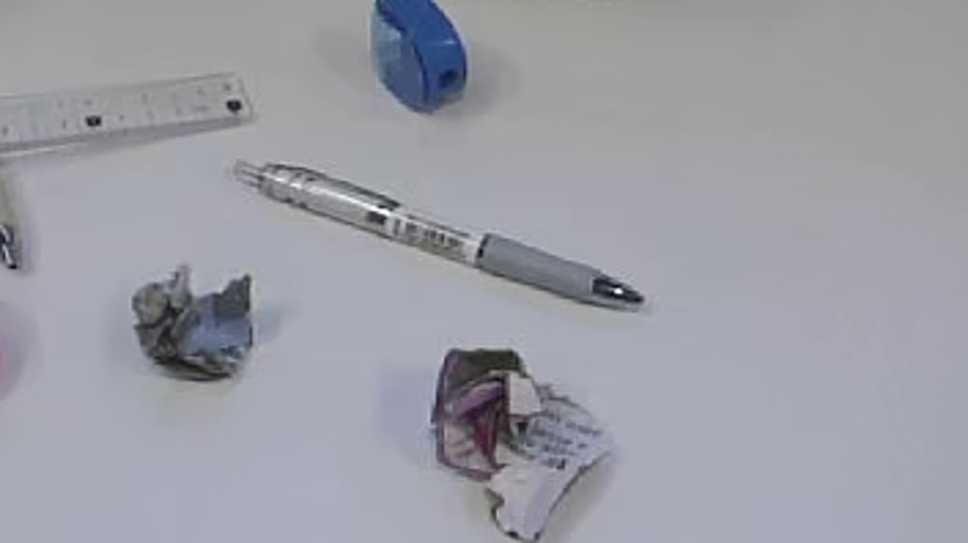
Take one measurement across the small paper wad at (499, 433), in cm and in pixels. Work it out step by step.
Actual size ≈ 4.8 cm
Edges: (439, 383), (568, 490)
Apparent size = √((568 − 439)² + (490 − 383)²) = 168 px
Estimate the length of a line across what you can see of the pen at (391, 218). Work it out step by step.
Actual size ≈ 15.1 cm
Edges: (238, 166), (640, 304)
Apparent size = √((640 − 238)² + (304 − 166)²) = 425 px
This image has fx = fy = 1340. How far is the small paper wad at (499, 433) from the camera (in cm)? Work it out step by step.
Depth = focal length × actual size / apparent size = 1340 × 4.8 / 168 = 38.3 cm
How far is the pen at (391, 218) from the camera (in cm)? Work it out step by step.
Depth = focal length × actual size / apparent size = 1340 × 15.1 / 425 = 47.6 cm
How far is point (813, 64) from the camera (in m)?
0.512
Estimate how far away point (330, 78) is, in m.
0.508
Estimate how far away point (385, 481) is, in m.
0.396
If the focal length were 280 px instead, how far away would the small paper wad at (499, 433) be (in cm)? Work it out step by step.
Depth = focal length × actual size / apparent size = 280 × 4.8 / 168 = 8.0 cm
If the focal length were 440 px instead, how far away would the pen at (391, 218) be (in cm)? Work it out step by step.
Depth = focal length × actual size / apparent size = 440 × 15.1 / 425 = 15.6 cm
